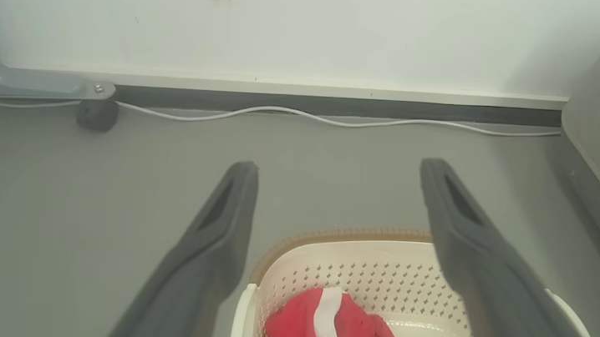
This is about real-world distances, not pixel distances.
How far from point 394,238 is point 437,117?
0.453 meters

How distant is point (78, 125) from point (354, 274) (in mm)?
553

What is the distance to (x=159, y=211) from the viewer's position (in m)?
0.630

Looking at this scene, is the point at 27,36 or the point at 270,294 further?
the point at 27,36

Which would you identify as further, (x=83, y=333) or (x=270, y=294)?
(x=83, y=333)

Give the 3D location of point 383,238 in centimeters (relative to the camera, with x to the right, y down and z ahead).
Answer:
(8.8, 7.2, 42.1)

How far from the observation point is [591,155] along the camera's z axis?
56.9cm

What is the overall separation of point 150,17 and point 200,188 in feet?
0.920

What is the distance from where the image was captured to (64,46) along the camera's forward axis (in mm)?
696

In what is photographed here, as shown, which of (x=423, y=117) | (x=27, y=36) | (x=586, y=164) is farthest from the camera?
(x=423, y=117)

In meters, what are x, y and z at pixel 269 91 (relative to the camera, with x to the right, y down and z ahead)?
(-0.052, -0.141, 0.746)

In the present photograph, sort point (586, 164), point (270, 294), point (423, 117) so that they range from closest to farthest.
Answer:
point (270, 294)
point (586, 164)
point (423, 117)

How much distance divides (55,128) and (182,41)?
0.265 meters

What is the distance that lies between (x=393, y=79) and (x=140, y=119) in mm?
461

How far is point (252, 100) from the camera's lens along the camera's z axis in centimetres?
76.6

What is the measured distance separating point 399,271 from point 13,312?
46.0 centimetres

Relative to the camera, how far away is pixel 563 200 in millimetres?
682

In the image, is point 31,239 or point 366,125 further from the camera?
point 366,125

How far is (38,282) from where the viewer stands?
21.77 inches

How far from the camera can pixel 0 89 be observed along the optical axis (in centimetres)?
68.0

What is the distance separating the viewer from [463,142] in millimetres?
767

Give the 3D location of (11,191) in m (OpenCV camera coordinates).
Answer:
(-0.421, 0.033, 0.642)

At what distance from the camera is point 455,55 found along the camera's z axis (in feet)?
2.281
